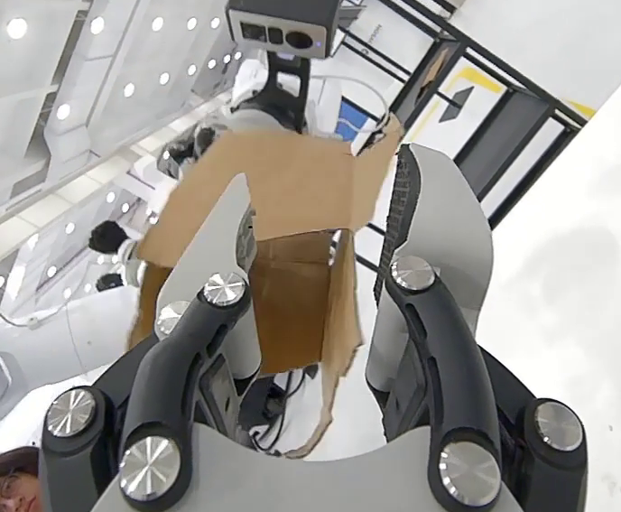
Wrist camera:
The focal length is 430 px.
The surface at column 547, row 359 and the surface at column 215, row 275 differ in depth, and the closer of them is the surface at column 215, row 275.
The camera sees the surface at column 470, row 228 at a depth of 10 centimetres.
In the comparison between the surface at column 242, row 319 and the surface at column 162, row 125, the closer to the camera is the surface at column 242, row 319.
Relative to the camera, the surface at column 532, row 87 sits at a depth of 109 centimetres.
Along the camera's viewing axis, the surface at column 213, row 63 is 647 centimetres out.
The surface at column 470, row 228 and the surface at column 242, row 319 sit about 6 centimetres from each other.
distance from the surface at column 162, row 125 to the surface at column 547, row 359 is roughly 707 centimetres
